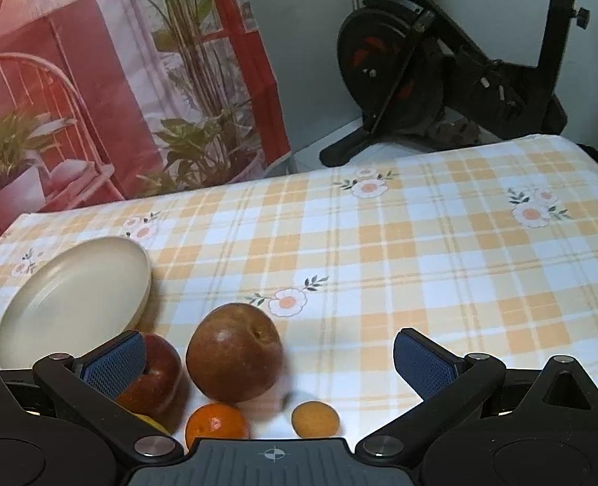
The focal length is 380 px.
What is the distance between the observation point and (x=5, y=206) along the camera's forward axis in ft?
1.949

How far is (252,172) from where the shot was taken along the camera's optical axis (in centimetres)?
105.7

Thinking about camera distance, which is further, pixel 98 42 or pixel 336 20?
pixel 336 20

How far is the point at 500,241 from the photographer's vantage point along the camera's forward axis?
30.7cm

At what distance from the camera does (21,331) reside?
33.7 centimetres

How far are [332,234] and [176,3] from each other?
0.709m

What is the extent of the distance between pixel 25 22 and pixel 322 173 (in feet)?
2.050

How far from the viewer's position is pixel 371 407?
22.9 centimetres

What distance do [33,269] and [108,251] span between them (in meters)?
0.163

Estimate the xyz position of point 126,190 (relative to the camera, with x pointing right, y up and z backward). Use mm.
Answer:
(-386, 118, -810)

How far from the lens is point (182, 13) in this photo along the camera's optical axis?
744 millimetres

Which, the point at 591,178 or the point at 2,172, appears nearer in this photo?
the point at 591,178

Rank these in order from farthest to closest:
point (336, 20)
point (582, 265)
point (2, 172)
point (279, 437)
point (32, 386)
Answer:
1. point (336, 20)
2. point (2, 172)
3. point (582, 265)
4. point (279, 437)
5. point (32, 386)

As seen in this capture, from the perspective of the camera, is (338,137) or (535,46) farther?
(338,137)

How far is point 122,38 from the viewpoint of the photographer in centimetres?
66.8

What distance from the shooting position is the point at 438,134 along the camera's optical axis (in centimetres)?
134.1

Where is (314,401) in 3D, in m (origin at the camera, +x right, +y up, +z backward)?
(0.011, -0.095, -0.220)

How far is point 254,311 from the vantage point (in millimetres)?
248

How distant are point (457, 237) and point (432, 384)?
0.800 feet

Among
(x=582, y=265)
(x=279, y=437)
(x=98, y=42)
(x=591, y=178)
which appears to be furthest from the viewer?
(x=98, y=42)

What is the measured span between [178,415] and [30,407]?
19.8cm

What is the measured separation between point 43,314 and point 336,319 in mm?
316

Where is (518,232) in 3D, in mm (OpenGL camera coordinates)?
(198, 9, -310)
